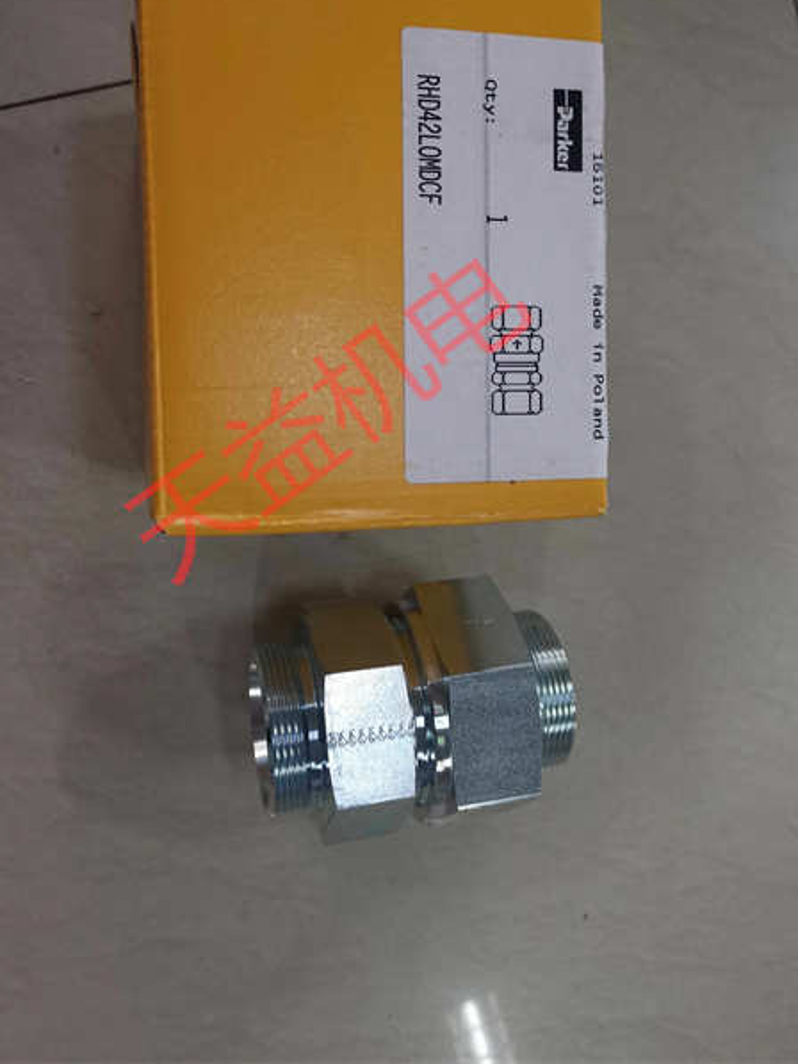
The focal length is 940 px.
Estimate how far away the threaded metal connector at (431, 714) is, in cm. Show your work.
Edges: (247, 693), (576, 695)
Actual size: about 10.8 cm
Size in the image = sqrt((576 - 247)^2 + (695 - 693)^2) = 329 px
Distance = focal length * actual size / size in the image = 940 * 10.8 / 329 = 30.9 cm
